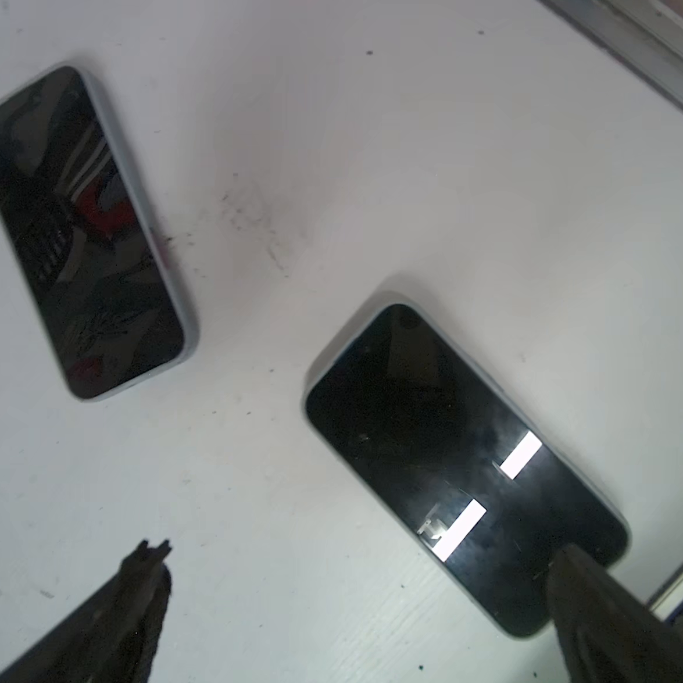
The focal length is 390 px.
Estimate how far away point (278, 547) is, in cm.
20.0
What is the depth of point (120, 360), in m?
0.198
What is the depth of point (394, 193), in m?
0.187
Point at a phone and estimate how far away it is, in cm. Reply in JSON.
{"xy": [70, 201], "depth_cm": 19.7}
